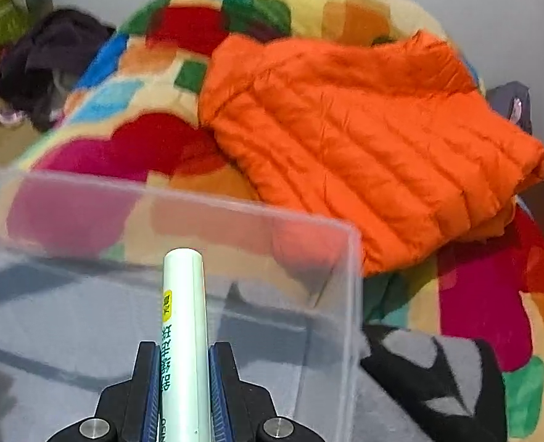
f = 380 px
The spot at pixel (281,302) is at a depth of 22 cm.
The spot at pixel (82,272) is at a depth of 23 cm.
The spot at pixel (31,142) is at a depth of 76 cm.
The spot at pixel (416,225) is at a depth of 37 cm.
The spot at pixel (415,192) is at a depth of 38 cm.
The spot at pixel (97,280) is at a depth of 23 cm.
